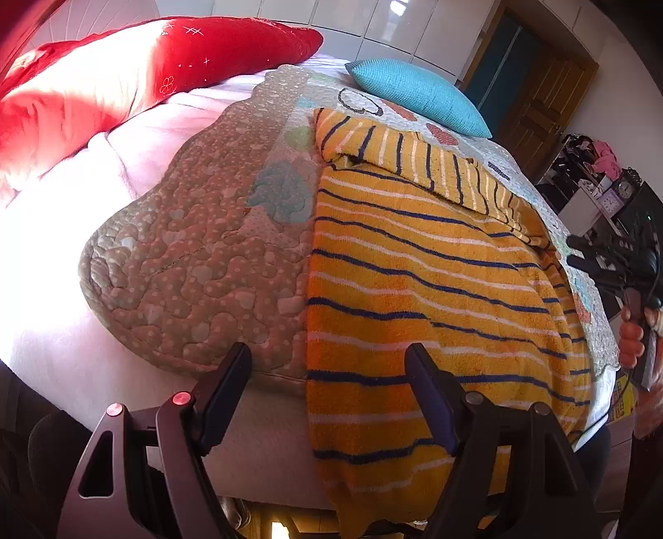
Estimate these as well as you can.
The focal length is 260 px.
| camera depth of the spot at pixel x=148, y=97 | 245 millimeters |
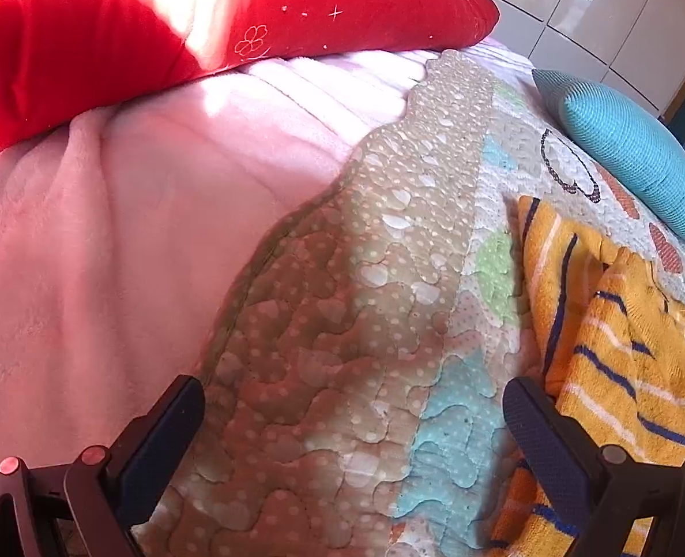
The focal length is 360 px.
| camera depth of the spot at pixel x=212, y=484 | 97 millimeters |
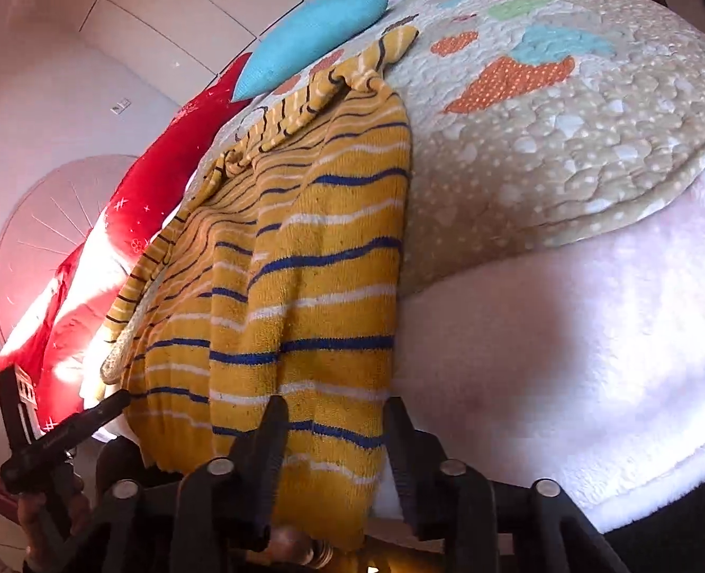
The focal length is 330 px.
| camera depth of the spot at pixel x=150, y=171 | 706 millimeters |
